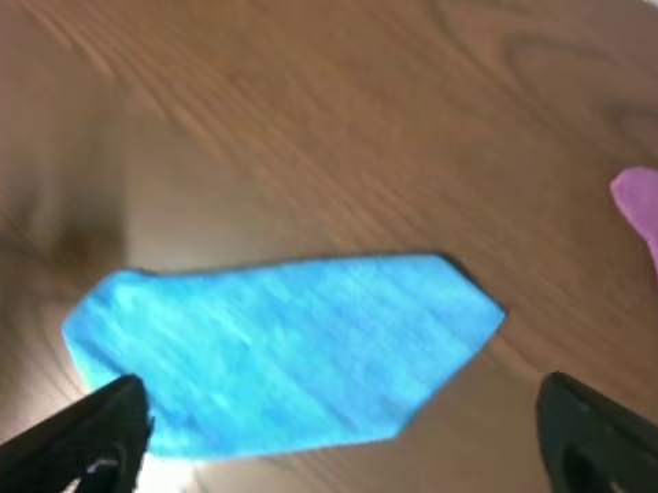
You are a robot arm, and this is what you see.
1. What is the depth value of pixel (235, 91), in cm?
43.1
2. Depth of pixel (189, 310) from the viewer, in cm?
41.6
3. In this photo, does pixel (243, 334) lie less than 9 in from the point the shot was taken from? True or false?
False.
